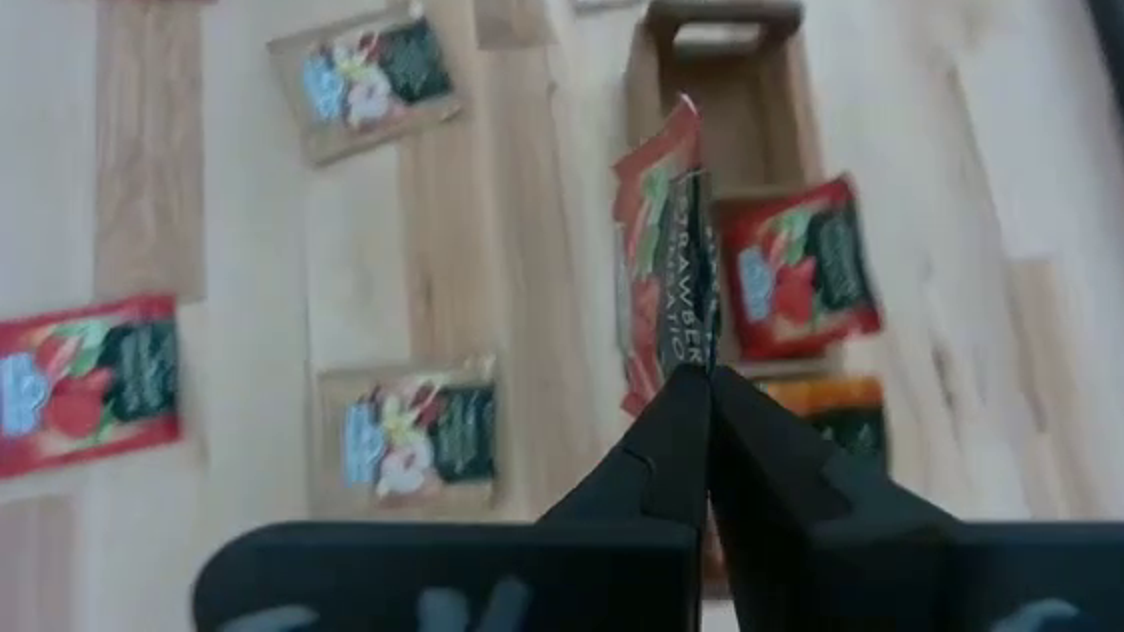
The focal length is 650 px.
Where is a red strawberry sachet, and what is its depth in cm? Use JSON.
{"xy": [87, 359], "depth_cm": 27.5}
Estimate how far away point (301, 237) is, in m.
0.301
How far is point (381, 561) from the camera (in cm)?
3.6
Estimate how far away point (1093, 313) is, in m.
0.345
